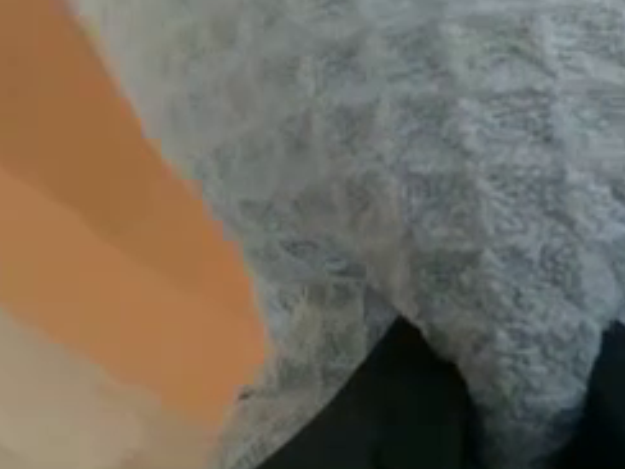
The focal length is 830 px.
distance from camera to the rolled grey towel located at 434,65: 8.1 centimetres
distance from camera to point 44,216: 23.6 centimetres
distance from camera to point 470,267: 7.9 centimetres
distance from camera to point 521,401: 7.9 centimetres
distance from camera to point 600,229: 7.9 centimetres
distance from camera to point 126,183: 24.0 centimetres
